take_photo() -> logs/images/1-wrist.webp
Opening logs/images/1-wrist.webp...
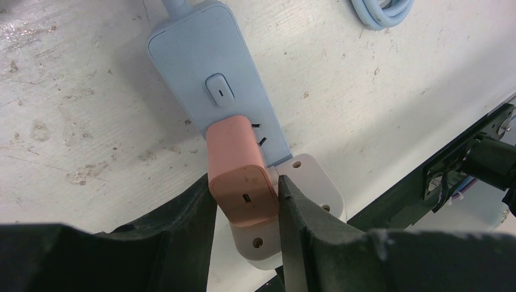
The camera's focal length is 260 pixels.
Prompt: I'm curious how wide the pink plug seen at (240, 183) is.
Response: 2.6cm.

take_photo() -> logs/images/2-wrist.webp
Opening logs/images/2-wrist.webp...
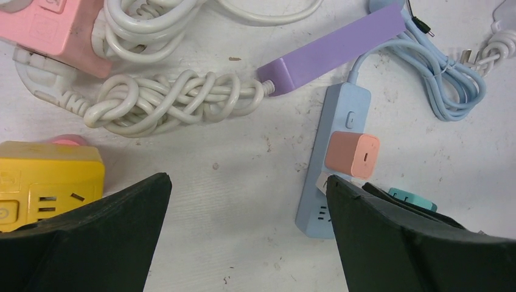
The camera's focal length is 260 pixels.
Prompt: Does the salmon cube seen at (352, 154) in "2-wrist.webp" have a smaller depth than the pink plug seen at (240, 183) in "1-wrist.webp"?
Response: No.

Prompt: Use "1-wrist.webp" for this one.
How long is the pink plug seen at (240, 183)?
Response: 5.8cm.

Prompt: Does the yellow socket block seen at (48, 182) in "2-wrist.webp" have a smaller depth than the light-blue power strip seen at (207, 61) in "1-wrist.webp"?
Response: No.

